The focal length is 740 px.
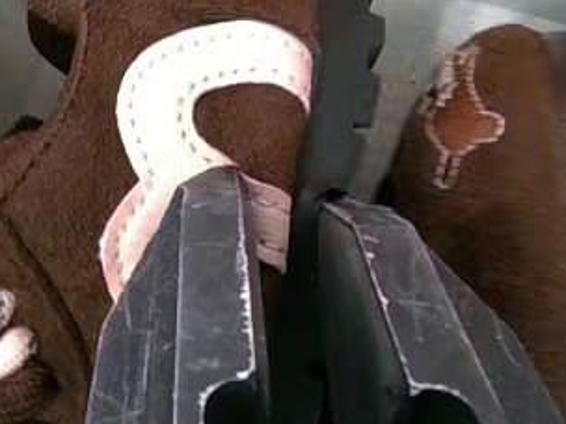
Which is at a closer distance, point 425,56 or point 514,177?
point 514,177

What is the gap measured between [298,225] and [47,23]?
0.053 metres

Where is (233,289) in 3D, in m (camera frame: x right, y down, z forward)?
(-0.005, 0.007, 0.069)

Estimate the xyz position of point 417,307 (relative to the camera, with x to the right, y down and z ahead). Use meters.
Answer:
(0.013, 0.009, 0.073)

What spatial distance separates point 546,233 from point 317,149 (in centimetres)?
3.5

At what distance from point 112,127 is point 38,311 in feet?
0.099

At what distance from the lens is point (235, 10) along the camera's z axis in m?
0.107

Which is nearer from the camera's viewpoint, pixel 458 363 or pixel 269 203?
pixel 458 363

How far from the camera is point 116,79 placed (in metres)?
0.106

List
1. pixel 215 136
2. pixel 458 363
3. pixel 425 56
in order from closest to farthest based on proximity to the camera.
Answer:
1. pixel 458 363
2. pixel 215 136
3. pixel 425 56

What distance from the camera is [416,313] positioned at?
7.2 centimetres

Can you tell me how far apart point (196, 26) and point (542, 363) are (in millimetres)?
68

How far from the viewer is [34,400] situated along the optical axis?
11.3 cm

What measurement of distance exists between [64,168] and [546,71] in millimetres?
77

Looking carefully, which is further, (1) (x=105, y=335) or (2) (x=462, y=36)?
(2) (x=462, y=36)

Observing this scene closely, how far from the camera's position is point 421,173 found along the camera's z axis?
13.1 cm

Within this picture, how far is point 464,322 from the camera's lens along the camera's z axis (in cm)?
7.3

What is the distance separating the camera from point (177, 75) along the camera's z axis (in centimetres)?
10.5

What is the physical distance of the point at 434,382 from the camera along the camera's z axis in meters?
0.065

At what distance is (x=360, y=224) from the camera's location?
0.092 metres

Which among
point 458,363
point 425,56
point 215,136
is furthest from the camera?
point 425,56

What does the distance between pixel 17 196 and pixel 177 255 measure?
4.2 centimetres

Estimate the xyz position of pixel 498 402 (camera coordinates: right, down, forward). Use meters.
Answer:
(0.018, 0.016, 0.065)
